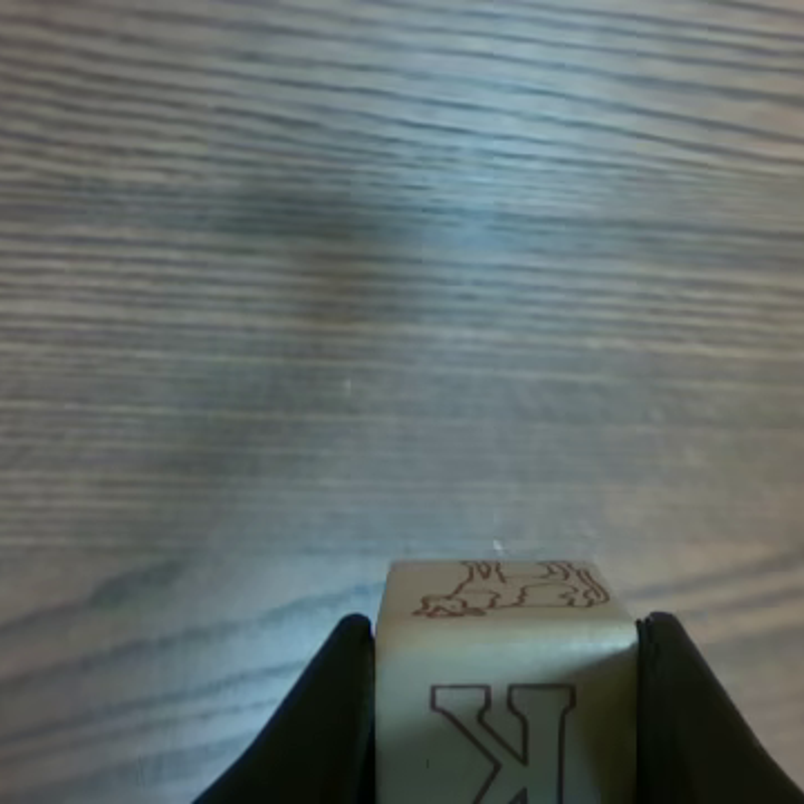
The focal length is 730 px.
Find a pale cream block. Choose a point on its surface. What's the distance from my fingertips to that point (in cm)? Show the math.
Where the fingertips would meet: at (488, 660), depth ≈ 9.5 cm
Pale cream block: at (505, 635), depth ≈ 8.2 cm
Ahead = object depth - fingertip depth = 8.2 - 9.5 = -1.3 cm
Right of the fingertips ≈ 0.2 cm
Down from the fingertips ≈ -0.8 cm
Total distance = √(ahead² + right² + down²) = √((-1.3)² + 0.2² + (-0.8)²) = 1.5 cm
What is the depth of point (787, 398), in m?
0.20
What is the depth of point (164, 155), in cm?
16.6
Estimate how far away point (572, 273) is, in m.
0.19
